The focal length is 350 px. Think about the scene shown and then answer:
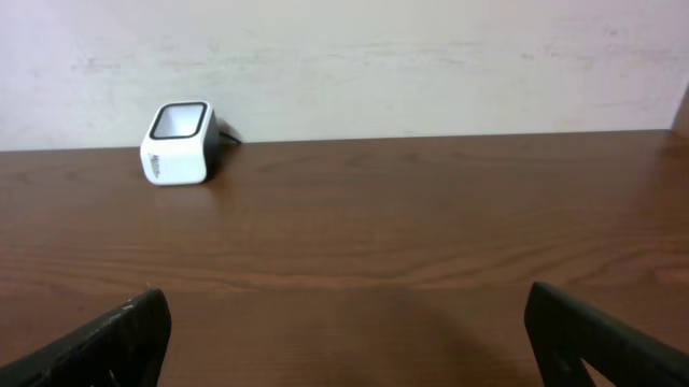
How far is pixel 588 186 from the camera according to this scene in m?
0.448

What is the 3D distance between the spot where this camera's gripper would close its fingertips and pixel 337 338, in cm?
19.7

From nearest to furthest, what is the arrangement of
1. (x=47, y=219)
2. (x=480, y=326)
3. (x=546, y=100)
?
(x=480, y=326), (x=47, y=219), (x=546, y=100)

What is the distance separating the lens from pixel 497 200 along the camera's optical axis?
431 mm

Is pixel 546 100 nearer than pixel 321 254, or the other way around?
pixel 321 254

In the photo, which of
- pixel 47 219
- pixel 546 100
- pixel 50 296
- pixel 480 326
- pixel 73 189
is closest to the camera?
pixel 480 326

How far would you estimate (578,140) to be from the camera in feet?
1.857

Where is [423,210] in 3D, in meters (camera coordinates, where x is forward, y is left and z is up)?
(0.420, -0.099, -0.022)

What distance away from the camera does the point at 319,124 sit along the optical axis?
0.604 meters

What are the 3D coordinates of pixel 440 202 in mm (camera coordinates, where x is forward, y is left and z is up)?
(432, -123, -13)

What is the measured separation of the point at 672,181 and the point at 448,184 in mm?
286

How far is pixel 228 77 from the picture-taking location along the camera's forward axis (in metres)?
0.566

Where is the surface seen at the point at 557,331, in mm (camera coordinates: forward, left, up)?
(82, -51, -33)

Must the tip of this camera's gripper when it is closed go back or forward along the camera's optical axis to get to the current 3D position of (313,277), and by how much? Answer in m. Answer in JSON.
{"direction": "forward", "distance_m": 0.238}

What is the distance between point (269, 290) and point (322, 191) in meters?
0.178

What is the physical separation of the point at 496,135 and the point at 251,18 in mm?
441

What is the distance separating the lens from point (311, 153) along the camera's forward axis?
1.880 feet

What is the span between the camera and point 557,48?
0.535 metres

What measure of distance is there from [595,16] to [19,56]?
35.08 inches

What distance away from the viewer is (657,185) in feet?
1.454

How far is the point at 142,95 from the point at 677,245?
2.435ft

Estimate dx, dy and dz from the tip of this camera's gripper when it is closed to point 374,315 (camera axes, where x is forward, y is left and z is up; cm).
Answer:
(19.7, -2.8, -6.9)

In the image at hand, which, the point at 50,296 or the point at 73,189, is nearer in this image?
the point at 50,296

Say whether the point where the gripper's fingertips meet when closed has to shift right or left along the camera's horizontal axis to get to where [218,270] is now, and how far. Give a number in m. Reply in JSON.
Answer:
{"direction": "left", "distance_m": 0.123}

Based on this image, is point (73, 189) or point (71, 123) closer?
point (73, 189)

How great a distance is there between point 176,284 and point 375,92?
16.10 inches

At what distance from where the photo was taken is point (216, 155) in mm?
554
